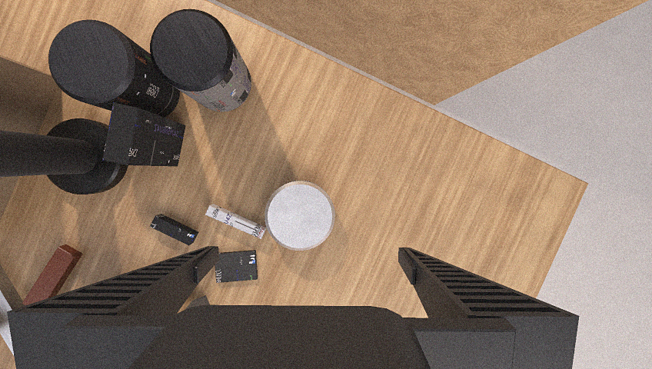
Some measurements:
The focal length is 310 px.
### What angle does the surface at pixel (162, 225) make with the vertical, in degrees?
89

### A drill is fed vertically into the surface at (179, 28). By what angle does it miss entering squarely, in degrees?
0

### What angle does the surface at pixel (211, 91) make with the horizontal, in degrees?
90

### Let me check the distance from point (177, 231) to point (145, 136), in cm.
13.0

